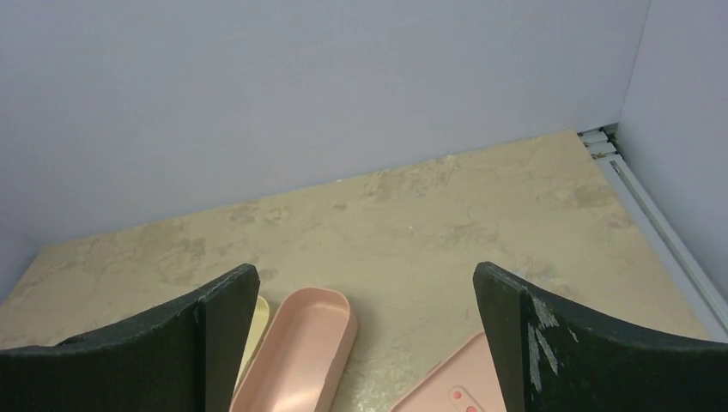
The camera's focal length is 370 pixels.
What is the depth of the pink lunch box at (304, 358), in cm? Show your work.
Real span ≈ 11.0 cm
Edges: (261, 343), (343, 372)
Span in the image = √((343 - 261)² + (372 - 343)²) = 87 px
Distance = focal length × real span / span in the image = 370 × 11.0 / 87 = 46.8 cm
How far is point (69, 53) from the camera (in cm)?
52.6
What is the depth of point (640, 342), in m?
0.06
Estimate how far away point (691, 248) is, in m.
0.46
